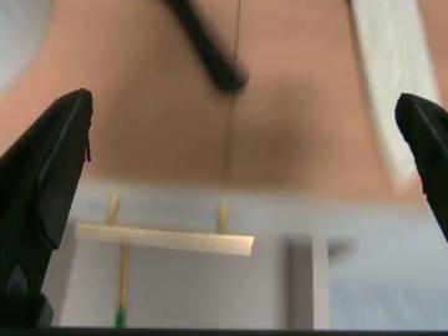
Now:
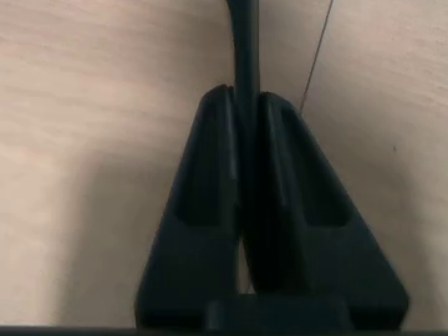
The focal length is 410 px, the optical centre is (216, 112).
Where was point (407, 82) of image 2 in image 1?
[291, 13]
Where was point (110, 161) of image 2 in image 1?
[141, 85]
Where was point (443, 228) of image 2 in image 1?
[322, 81]
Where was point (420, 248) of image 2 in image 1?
[311, 92]
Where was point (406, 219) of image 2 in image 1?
[302, 81]
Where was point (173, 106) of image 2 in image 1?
[167, 51]
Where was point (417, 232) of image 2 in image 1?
[309, 85]
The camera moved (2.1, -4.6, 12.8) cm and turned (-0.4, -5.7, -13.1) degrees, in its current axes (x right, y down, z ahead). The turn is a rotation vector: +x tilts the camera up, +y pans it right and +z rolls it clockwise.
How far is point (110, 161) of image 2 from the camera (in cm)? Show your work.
Match in image 1: (141, 85)
Lens distortion: small
With the camera's turn undone = (141, 85) rotated by (0.4, 5.7, 13.1) degrees = (190, 71)
Parallax in y = 71 - 161 = -90 px
Pixels from centre = 71 - 112 = -41 px
Depth = (focal length * move down - pixels from centre * move ahead) / parallax = (410 * (-4.6) - (-41) * 12.8) / (-90) = (-1886 - (-524.8)) / (-90) = -1361.2 / (-90) = 15.1 cm
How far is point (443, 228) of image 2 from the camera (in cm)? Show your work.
Match in image 1: (322, 81)
Lens distortion: small
With the camera's turn undone = (322, 81) rotated by (0.4, 5.7, 13.1) degrees = (371, 107)
Parallax in y = 107 - 228 = -121 px
Pixels from centre = 107 - 112 = -5 px
Depth = (focal length * move down - pixels from centre * move ahead) / parallax = (410 * (-4.6) - (-5) * 12.8) / (-121) = (-1886 - (-64)) / (-121) = -1822 / (-121) = 15.1 cm
